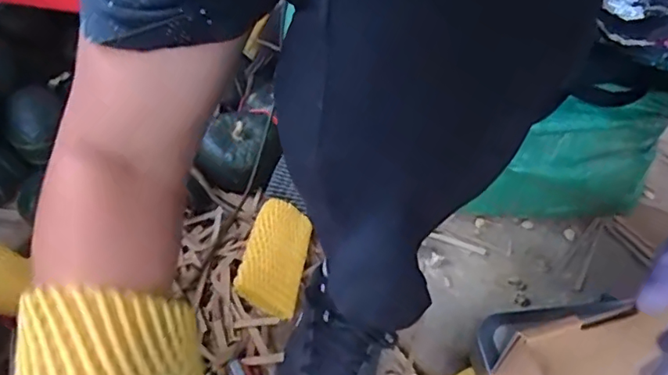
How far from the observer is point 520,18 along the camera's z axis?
20.9 cm

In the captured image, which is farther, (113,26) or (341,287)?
(341,287)

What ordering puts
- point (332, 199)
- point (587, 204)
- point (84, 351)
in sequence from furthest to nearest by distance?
1. point (587, 204)
2. point (84, 351)
3. point (332, 199)

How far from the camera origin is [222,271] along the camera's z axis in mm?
564

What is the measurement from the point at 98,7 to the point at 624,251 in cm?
62.2

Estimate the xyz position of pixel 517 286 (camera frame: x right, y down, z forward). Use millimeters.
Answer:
(205, 111, 601)

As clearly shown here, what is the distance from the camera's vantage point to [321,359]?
1.492 feet

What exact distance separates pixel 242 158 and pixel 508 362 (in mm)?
361

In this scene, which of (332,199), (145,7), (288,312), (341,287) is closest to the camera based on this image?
(145,7)

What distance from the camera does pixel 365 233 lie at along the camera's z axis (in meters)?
0.276

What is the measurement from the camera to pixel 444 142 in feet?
0.807

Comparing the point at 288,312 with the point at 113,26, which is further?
the point at 288,312

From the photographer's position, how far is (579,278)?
0.619m

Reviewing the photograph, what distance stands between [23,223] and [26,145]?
3.33 inches

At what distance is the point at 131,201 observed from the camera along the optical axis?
12.17 inches

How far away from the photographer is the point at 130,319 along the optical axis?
31.4 centimetres

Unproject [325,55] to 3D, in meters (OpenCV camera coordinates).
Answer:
(-0.003, -0.050, 0.204)

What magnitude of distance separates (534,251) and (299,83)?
0.496m

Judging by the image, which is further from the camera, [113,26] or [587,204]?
[587,204]

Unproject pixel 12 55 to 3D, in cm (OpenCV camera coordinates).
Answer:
(-37.0, -15.2, 62.6)

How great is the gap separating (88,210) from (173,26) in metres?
0.133

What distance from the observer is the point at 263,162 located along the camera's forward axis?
625mm

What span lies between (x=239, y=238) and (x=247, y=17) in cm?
38.4
